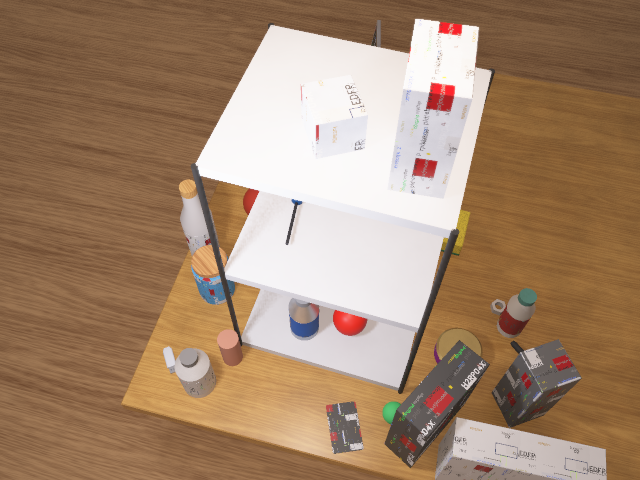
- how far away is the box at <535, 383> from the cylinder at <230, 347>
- 0.505 m
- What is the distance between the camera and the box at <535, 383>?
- 0.938 m
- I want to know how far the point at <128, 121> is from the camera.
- 2.526 m
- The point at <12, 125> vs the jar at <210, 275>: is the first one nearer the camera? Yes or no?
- no
